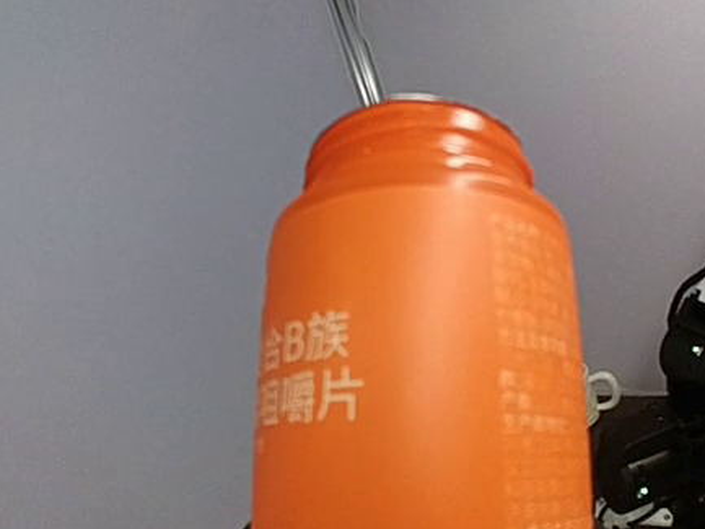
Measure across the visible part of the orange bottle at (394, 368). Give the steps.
True span ≈ 4.5 cm
Opposite edges: (261, 368), (580, 368)
Span in pixels = 580 - 261 = 319 px
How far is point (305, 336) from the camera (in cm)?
6.9
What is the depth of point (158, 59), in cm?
71.6
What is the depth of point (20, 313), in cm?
54.0
